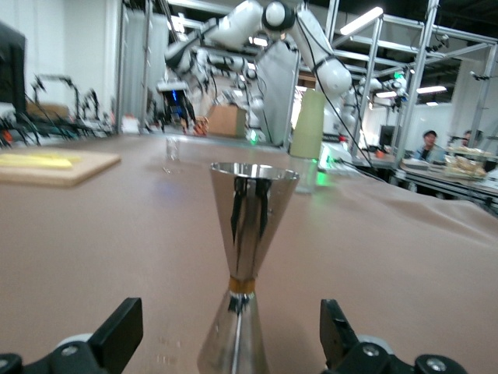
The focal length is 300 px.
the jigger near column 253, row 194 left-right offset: 11 millimetres right
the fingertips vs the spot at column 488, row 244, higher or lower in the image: lower
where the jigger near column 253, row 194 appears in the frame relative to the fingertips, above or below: above
